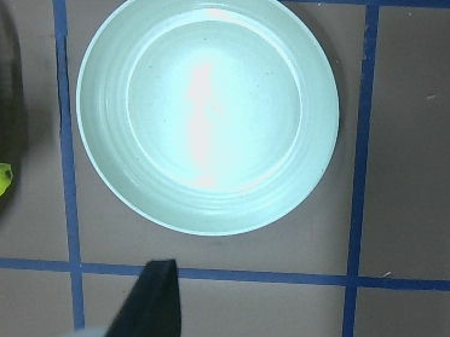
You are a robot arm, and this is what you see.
**Distance, please: fingertips to the pale mint-green plate at (x=207, y=93). Give it in centimeters.**
Around 29.7 cm

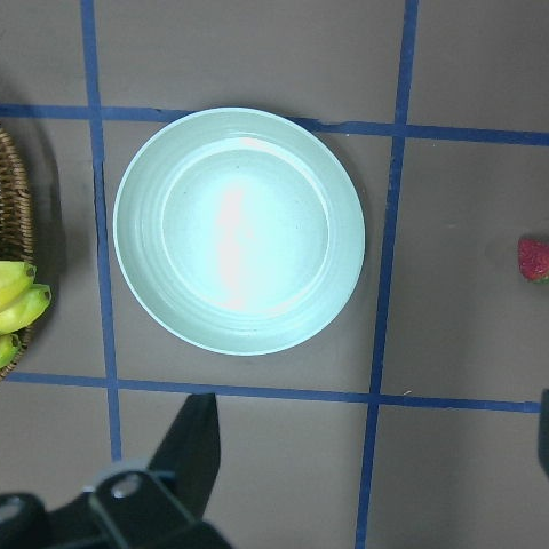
**Distance, please: fingertips to the pale mint-green plate at (x=240, y=239). Give it in centimeters.**
Around 29.6 cm

